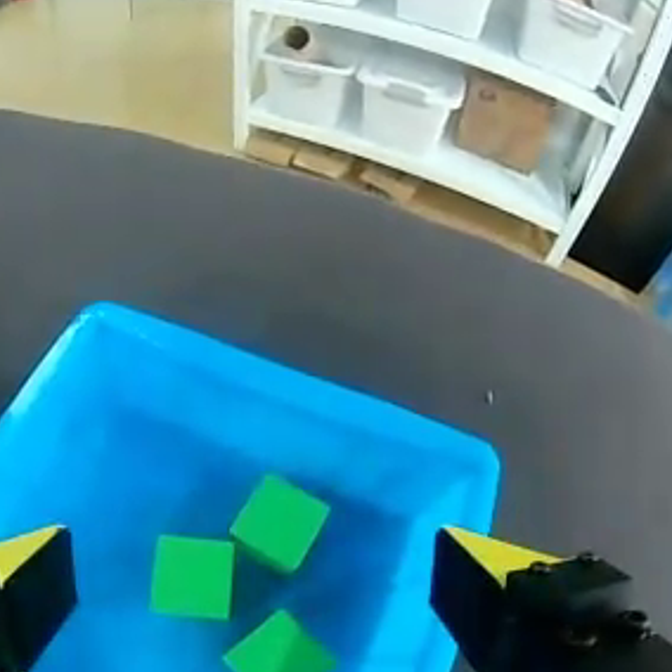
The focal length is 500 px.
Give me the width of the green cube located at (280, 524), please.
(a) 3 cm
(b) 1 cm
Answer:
(a) 3 cm
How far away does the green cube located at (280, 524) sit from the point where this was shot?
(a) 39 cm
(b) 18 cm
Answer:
(b) 18 cm
